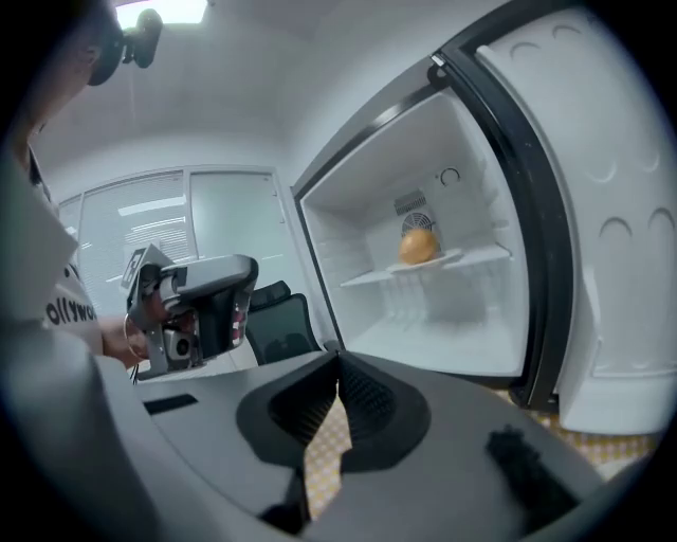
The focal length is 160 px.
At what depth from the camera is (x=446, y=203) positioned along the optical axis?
32.5 cm

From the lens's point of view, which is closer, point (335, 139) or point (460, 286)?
point (460, 286)

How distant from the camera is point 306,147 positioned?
1435 millimetres

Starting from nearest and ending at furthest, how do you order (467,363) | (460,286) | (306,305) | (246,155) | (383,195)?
(467,363) → (460,286) → (383,195) → (306,305) → (246,155)

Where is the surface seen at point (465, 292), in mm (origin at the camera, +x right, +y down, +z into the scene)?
(316, 57, 337)

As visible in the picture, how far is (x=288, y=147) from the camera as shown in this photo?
167.2cm

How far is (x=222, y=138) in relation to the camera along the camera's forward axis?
124.2cm

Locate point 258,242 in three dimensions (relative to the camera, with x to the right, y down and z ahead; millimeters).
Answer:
(-769, -255, 1414)

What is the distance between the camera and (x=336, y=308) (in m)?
0.390

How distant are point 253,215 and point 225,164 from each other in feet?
2.100

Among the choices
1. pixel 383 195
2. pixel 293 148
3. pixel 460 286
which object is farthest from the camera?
pixel 293 148

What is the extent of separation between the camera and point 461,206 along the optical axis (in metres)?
0.302

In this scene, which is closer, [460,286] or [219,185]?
[460,286]

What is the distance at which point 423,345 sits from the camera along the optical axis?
303mm

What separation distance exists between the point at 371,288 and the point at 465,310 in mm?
274

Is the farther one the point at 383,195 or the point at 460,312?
the point at 383,195

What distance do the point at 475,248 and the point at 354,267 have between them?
314mm

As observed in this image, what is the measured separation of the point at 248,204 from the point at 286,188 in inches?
19.03

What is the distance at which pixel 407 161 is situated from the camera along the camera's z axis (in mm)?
282

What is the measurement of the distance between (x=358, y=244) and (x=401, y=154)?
27.8 centimetres

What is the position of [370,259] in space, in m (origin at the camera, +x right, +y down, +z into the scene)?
(0.101, -0.032, 0.513)

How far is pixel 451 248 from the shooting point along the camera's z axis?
34.3cm

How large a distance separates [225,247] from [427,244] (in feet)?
4.904
